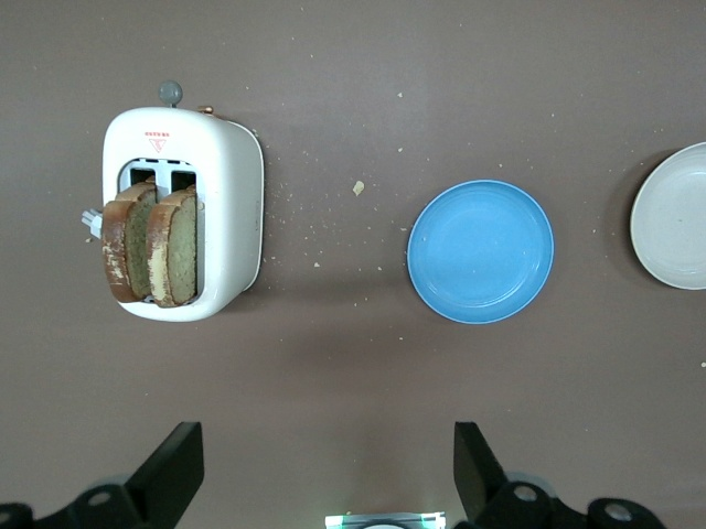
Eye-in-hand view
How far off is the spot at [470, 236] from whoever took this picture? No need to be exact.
592 millimetres
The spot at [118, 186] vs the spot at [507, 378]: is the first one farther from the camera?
No
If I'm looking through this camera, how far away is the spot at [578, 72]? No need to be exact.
548 millimetres
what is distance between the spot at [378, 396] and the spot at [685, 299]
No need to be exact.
467 millimetres
